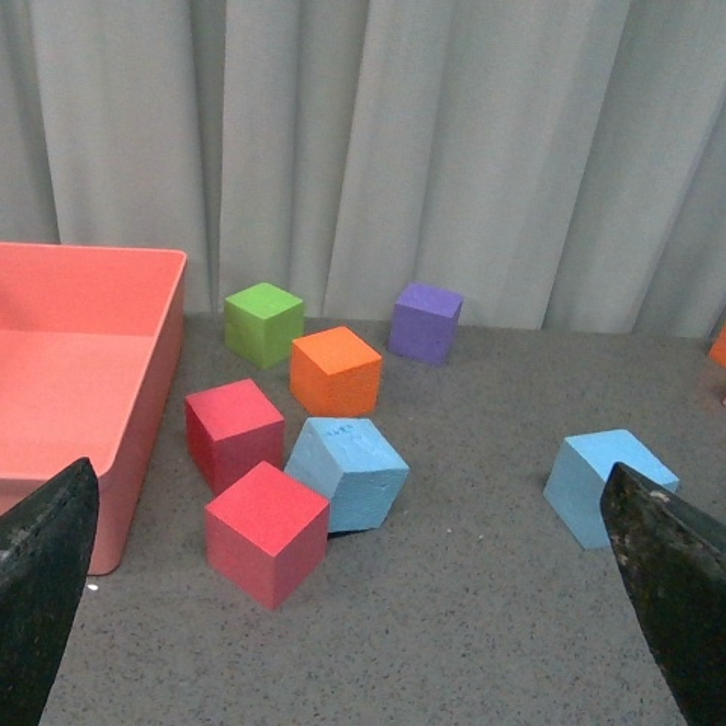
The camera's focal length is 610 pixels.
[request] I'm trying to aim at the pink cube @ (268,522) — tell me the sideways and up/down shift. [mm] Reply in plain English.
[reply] Shift 22mm left and 203mm down.
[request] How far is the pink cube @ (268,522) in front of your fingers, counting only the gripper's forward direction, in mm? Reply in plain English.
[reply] About 205mm, forward only.
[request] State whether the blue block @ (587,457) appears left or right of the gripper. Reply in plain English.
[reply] It's right for the blue block @ (587,457).
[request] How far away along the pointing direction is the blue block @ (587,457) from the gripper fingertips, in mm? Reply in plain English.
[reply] About 271mm along the axis.
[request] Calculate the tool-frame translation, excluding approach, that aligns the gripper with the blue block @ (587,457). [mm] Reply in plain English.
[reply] Shift 209mm right and 204mm down.
